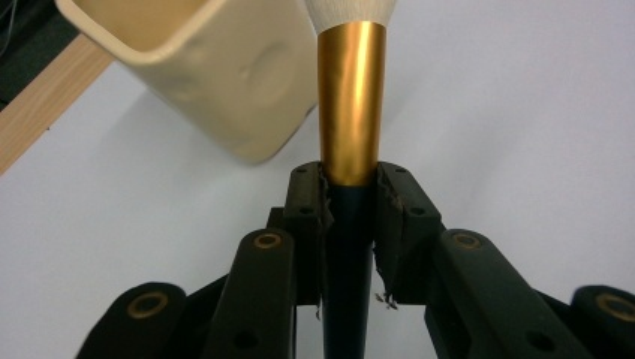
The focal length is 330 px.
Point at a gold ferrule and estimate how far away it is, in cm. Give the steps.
Location: (351, 44)
Endpoints: (351, 23), (351, 184)
Span in pixels = 184 - 23 = 161 px
Real span ~ 4.1 cm
Depth = focal length * real span / span in pixels = 330 * 4.1 / 161 = 8.4 cm
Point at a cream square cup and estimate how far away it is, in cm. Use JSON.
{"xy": [219, 54], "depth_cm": 12.9}
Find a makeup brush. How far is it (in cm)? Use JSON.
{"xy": [349, 20], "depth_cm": 8.0}
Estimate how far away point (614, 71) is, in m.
0.19
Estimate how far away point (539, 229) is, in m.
0.17
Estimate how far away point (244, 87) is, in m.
0.15
